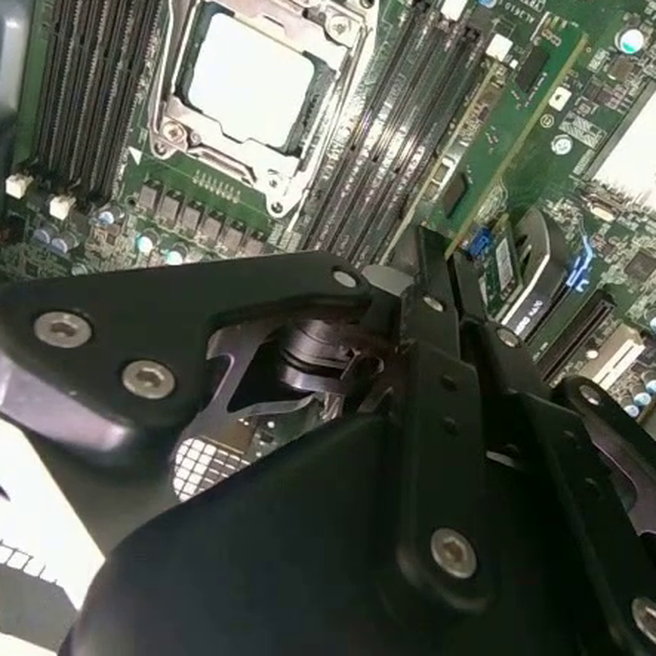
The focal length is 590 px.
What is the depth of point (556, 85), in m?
0.23
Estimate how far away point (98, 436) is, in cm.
6.8
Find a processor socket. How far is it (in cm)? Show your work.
Pixel: (255, 73)
Edge pixels: (162, 56), (344, 108)
Apparent span = √((344 − 162)² + (108 − 56)²) = 189 px
Real span ≈ 7.6 cm
Depth = focal length × real span / apparent span = 590 × 7.6 / 189 = 23.7 cm
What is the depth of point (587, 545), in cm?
7.4
